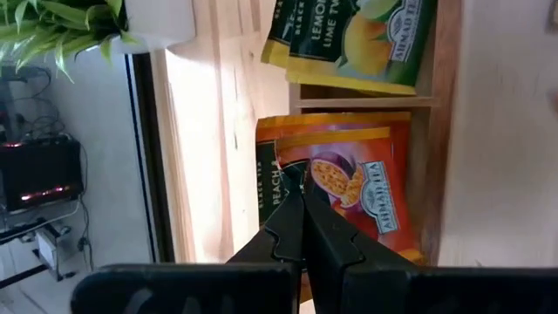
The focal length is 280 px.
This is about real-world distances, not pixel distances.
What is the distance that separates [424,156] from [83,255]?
10.757ft

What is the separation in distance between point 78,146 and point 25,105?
605 millimetres

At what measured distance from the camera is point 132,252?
2117mm

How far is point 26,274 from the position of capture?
9.235ft

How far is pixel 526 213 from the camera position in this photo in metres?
0.15

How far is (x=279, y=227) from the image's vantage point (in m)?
0.08

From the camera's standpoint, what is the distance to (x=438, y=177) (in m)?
0.17

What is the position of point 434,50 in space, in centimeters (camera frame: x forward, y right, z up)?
(14.7, 8.0, 5.7)

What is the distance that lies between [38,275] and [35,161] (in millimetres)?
1480

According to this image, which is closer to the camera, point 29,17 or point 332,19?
point 332,19

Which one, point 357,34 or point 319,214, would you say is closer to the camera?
point 319,214

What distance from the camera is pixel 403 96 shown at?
15.1 centimetres

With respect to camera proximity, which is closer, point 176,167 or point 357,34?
point 357,34

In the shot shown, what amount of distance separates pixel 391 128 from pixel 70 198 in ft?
9.37

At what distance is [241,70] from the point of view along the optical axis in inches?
9.05

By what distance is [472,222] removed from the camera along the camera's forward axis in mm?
161

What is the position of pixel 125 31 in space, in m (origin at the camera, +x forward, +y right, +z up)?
(0.184, -0.102, 0.084)

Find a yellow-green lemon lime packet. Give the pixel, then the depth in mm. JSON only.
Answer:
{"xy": [357, 39], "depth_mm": 134}
